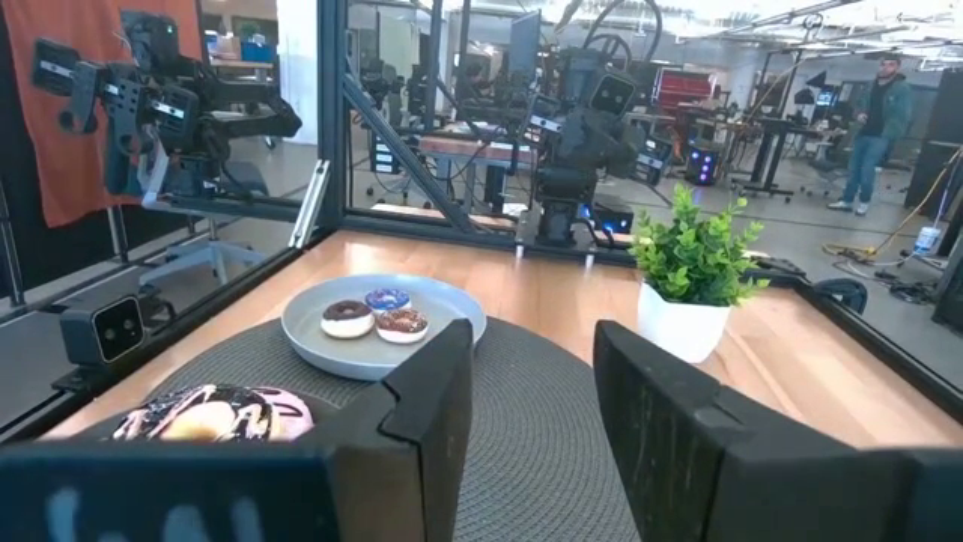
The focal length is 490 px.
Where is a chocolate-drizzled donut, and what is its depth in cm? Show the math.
Location: (346, 318)
Edges: (322, 319), (373, 319)
Size in the image = 373 - 322 = 51 px
Actual size ~ 4.8 cm
Depth = focal length * actual size / size in the image = 490 * 4.8 / 51 = 46.1 cm
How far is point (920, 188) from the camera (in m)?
3.341
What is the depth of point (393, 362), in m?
0.429
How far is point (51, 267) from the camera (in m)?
2.156
